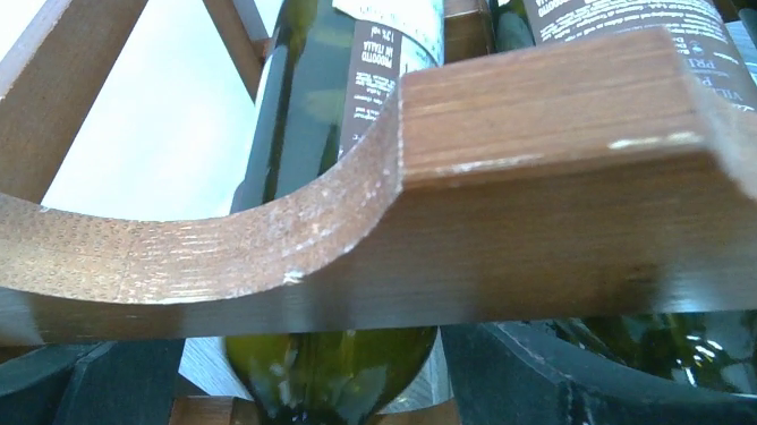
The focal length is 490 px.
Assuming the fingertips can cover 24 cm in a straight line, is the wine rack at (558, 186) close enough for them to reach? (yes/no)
yes
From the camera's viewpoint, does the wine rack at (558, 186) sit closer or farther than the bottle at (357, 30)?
closer
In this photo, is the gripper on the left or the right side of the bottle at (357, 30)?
left
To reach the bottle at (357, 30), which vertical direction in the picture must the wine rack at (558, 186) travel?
up
